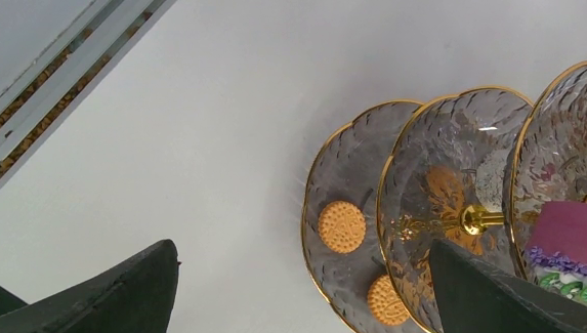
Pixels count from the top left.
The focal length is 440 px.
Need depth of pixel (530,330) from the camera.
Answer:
Its depth is about 80 mm.
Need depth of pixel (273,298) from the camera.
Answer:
Its depth is about 402 mm.
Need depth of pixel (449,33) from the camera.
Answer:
Its depth is about 497 mm.
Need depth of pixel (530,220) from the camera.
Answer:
Its depth is about 203 mm.
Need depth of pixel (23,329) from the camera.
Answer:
Its depth is about 76 mm.
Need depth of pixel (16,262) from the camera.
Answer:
Its depth is about 356 mm.
